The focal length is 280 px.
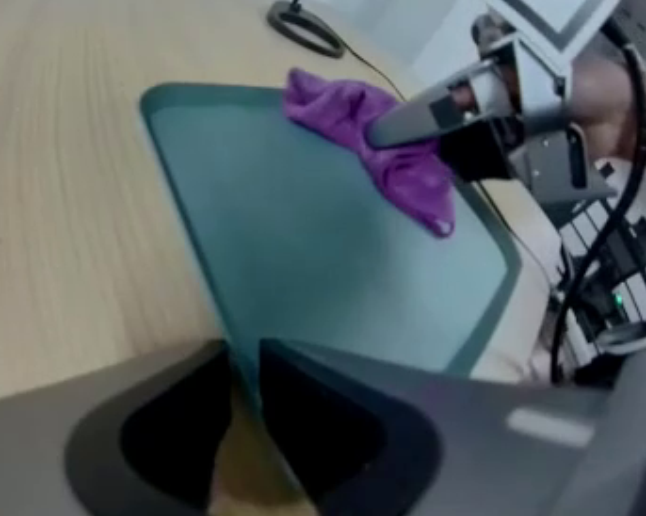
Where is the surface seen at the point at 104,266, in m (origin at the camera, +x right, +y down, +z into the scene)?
(-0.083, 0.007, 0.089)

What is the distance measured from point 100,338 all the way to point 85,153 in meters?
0.094

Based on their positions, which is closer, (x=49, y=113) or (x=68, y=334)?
(x=68, y=334)

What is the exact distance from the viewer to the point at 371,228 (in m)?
0.199

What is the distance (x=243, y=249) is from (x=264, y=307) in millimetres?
31

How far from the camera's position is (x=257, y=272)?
5.50 inches

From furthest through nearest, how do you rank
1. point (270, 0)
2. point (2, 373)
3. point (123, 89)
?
1. point (270, 0)
2. point (123, 89)
3. point (2, 373)

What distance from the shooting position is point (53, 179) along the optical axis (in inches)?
3.34

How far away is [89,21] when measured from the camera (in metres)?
0.139

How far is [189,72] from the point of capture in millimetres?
180

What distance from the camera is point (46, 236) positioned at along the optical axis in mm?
76

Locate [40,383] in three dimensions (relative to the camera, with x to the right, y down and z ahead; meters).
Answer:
(-0.085, 0.047, 0.060)

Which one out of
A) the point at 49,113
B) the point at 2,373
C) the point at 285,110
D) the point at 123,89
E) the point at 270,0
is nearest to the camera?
the point at 2,373

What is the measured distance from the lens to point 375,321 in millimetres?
171

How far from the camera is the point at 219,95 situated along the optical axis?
173mm

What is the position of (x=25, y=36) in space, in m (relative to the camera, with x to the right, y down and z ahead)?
(-0.213, -0.168, 0.092)

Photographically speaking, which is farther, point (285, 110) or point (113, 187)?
point (285, 110)

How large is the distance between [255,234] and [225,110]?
0.104 m

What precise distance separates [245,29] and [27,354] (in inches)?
15.99

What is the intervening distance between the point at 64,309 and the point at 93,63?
182mm

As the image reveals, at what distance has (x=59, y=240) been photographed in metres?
0.080

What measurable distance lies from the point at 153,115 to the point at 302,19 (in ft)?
1.361

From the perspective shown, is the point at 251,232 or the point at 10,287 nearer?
the point at 10,287
